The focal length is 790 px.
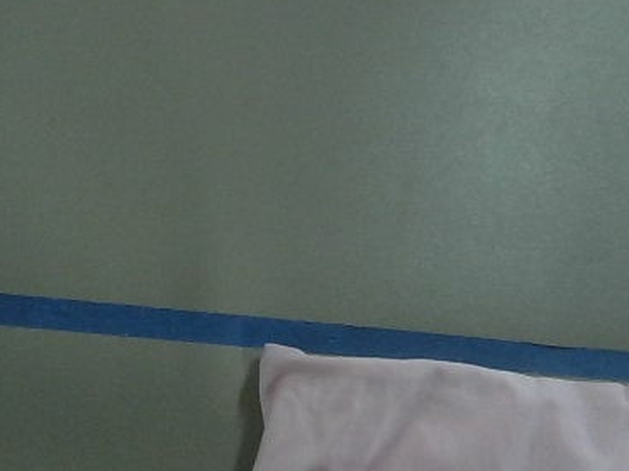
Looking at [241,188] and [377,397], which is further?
[241,188]

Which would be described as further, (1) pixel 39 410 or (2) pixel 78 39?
(2) pixel 78 39

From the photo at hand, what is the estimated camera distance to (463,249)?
10.51 inches

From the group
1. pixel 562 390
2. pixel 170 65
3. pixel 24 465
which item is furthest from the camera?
pixel 170 65

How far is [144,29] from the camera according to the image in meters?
0.279

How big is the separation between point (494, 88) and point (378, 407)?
0.125 meters

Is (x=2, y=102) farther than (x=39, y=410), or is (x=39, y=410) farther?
(x=2, y=102)

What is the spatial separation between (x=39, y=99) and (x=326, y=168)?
100 mm

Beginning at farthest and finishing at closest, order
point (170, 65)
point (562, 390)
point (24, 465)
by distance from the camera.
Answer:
point (170, 65)
point (562, 390)
point (24, 465)

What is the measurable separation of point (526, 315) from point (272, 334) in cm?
8.5

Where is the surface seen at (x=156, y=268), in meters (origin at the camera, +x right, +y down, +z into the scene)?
(-0.051, 0.011, 0.252)

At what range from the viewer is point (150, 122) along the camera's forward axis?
0.268m

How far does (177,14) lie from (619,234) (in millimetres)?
174

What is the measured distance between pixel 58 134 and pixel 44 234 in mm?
36

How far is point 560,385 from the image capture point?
0.837ft

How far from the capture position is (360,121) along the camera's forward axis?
277 mm

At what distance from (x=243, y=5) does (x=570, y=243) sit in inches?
5.62

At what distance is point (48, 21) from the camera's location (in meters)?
0.277

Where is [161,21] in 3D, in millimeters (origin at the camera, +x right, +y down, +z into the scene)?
(-54, -76, 281)

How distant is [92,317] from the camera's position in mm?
244

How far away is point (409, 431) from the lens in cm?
24.1

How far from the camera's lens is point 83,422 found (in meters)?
0.233

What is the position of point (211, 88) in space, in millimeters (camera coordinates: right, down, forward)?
(-36, -51, 274)
